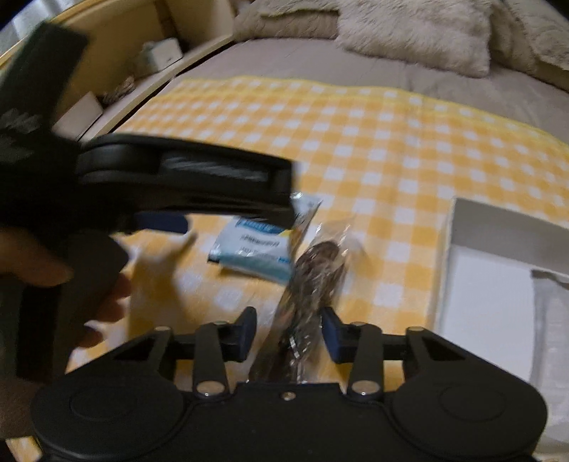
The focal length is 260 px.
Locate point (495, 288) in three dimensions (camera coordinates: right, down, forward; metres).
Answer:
(0.160, 0.032, 0.159)

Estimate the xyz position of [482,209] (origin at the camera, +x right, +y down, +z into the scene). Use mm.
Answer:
(138, -27, 153)

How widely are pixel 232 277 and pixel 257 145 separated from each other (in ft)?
0.582

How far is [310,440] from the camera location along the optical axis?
0.041m

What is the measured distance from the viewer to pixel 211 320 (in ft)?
0.635

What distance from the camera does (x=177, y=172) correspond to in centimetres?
7.6

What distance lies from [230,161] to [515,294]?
0.717 feet

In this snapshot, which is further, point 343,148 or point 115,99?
point 115,99

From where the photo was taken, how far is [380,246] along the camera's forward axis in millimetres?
208

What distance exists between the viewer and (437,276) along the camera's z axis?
0.515 feet

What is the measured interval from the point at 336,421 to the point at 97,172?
0.094 m

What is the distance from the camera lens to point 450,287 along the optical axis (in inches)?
6.72

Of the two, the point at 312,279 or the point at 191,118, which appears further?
the point at 191,118

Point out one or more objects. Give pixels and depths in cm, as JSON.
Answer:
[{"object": "brown packet", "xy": [313, 284], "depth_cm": 18.2}, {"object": "wooden shelf", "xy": [117, 64], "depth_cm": 52.8}, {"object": "sachet", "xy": [259, 245], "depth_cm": 20.8}, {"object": "white box", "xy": [498, 269], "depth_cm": 16.6}]

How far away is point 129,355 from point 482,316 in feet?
0.688

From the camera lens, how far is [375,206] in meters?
0.231

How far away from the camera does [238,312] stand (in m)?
0.195

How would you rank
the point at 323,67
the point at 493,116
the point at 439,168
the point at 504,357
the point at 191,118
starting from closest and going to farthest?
the point at 504,357 → the point at 439,168 → the point at 493,116 → the point at 191,118 → the point at 323,67
